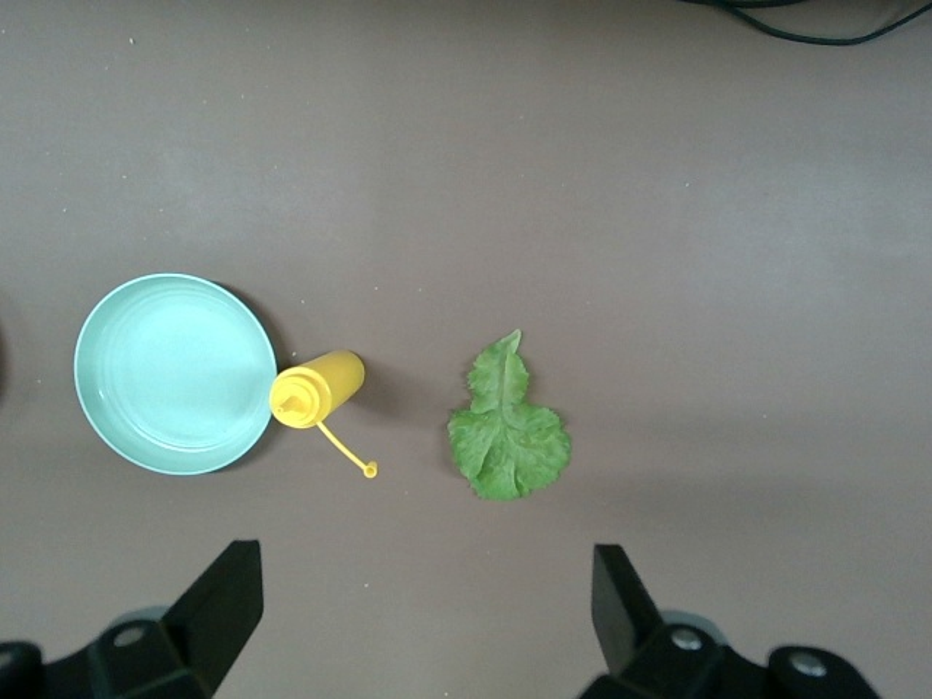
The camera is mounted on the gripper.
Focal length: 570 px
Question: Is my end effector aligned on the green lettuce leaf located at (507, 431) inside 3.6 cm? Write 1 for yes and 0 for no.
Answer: 0

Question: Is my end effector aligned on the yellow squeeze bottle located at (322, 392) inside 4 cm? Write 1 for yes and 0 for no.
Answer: 0

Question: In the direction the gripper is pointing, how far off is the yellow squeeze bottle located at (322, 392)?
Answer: Roughly 0.264 m

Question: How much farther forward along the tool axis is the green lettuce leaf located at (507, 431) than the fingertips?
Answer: Roughly 0.391 m

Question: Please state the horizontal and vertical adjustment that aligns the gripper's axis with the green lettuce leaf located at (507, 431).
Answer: Right: 0.052 m, down: 0.065 m

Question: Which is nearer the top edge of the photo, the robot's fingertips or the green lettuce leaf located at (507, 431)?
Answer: The green lettuce leaf located at (507, 431)

